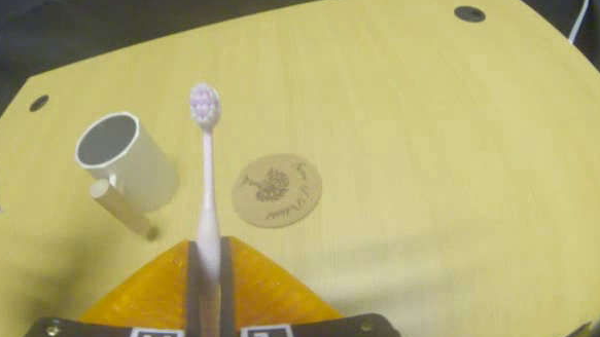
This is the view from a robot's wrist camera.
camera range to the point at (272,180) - 13in.
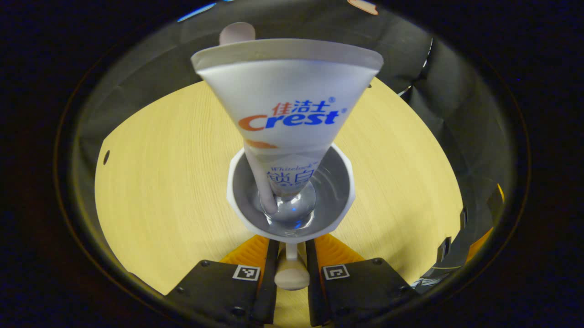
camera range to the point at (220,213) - 7in.
